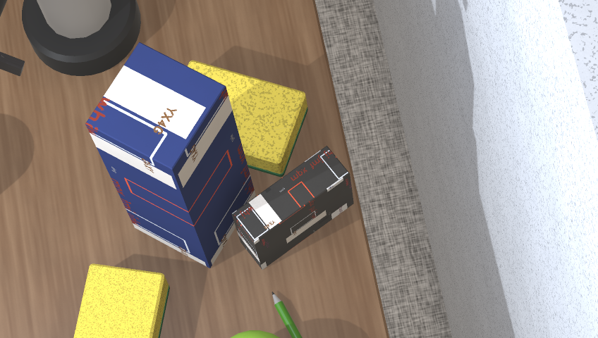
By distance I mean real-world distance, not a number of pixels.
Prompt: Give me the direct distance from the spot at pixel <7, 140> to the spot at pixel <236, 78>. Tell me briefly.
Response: It comes to 0.20 m.

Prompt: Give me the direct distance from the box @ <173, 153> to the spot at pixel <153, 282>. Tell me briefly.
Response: It comes to 0.19 m.

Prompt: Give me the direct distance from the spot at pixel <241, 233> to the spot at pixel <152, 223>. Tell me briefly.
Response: It comes to 0.07 m.

